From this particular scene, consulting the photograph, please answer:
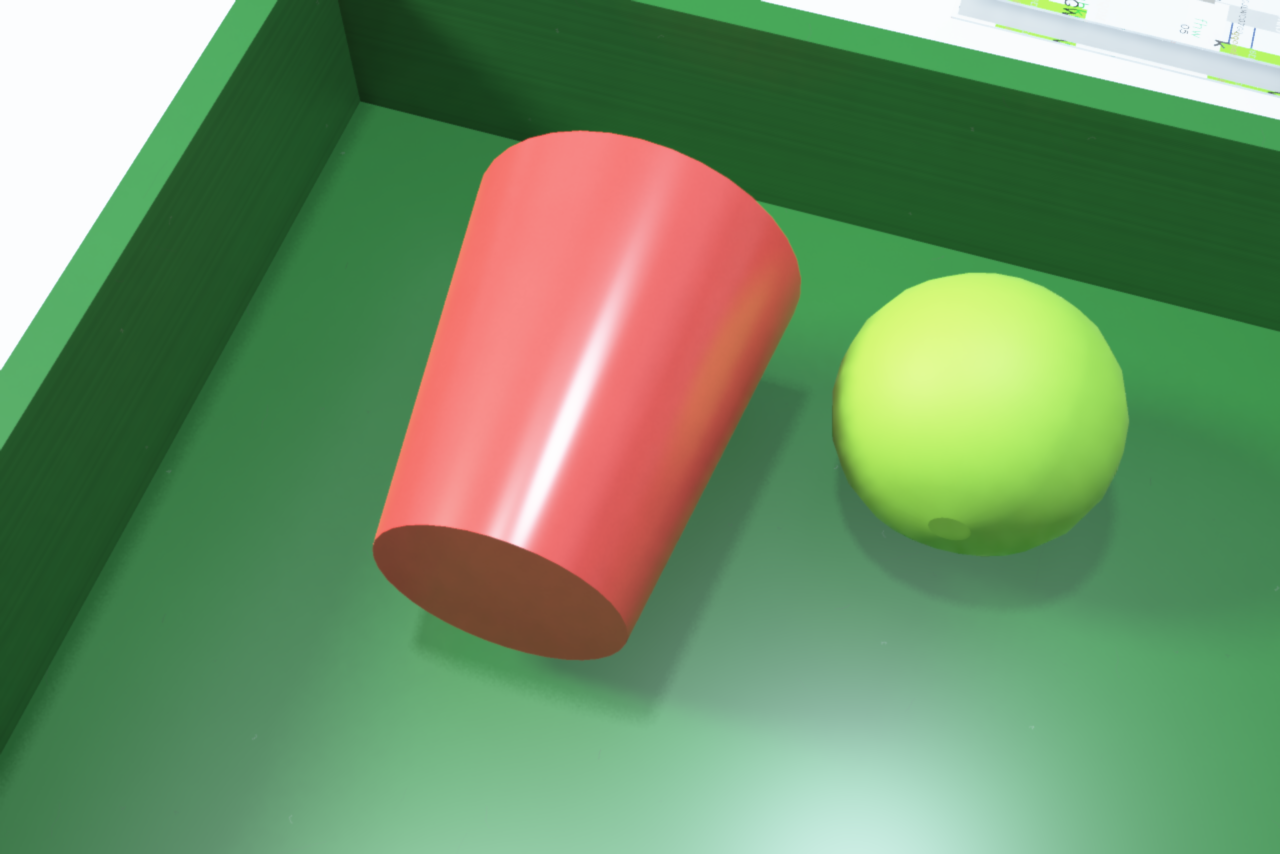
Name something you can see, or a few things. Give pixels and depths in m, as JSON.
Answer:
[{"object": "cup", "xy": [581, 389], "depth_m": 0.347}]

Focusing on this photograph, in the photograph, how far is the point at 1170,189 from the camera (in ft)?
1.381

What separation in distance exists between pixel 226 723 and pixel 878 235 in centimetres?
24.0

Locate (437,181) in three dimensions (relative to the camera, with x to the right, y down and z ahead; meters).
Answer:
(-0.064, -0.078, 0.484)

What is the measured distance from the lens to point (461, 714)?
1.291 feet

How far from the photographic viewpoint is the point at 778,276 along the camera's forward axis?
1.268ft

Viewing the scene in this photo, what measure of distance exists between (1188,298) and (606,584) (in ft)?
0.718

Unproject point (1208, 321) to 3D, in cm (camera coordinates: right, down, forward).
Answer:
(17.1, -3.2, 45.7)

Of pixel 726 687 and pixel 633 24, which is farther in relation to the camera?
pixel 633 24

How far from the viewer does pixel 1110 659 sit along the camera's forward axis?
402mm

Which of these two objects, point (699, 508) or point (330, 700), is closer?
point (330, 700)

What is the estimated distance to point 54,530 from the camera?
384 millimetres

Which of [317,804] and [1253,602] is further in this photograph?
[1253,602]

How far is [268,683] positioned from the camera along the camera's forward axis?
398 mm

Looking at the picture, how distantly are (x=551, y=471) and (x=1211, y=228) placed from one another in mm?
212

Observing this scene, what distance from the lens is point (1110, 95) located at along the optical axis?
407 mm

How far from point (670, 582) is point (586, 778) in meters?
0.059

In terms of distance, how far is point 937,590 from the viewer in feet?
1.351
